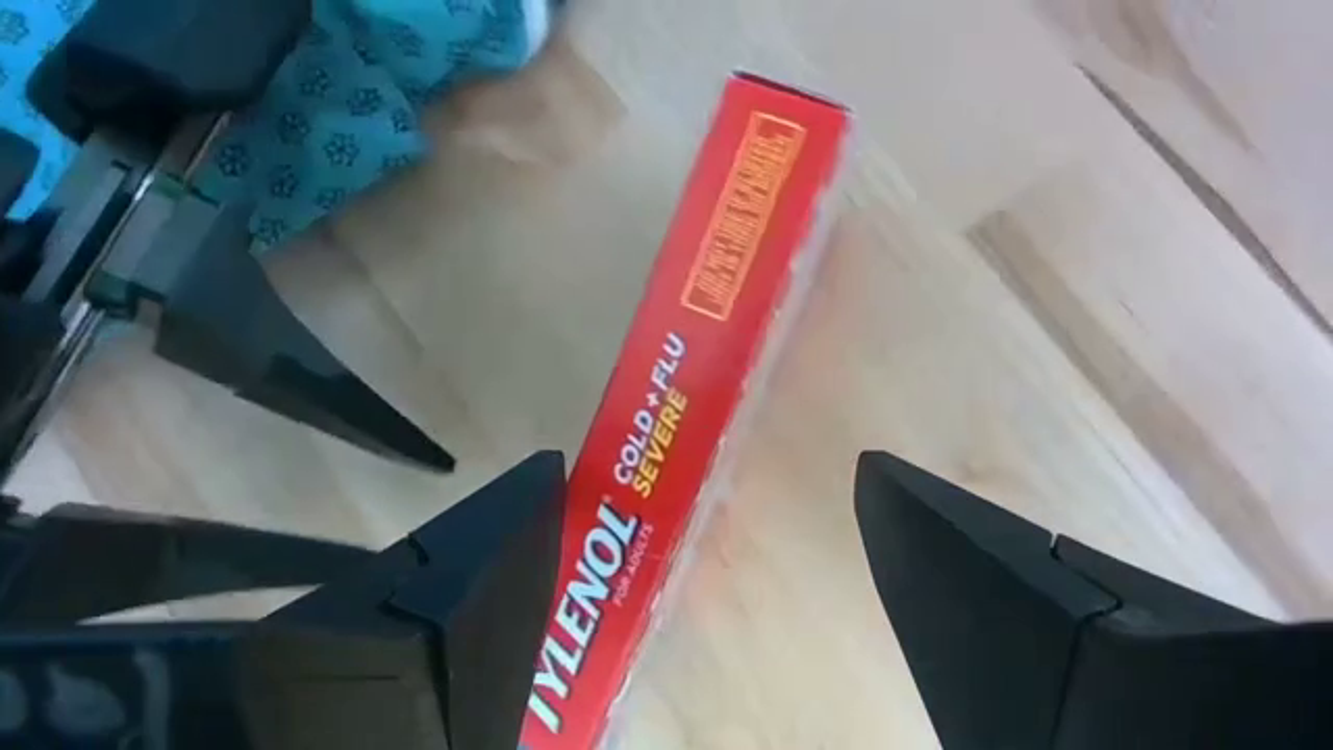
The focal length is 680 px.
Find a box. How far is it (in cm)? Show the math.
Pixel: (734, 259)
Endpoints: (604, 396), (722, 443)
Apparent size = √((722 - 604)² + (443 - 396)²) = 127 px
Real size ≈ 2.2 cm
Distance from the camera = focal length · real size / apparent size = 680 · 2.2 / 127 = 11.8 cm
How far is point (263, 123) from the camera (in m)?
0.16
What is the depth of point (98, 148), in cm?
13.1
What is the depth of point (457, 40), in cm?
16.5
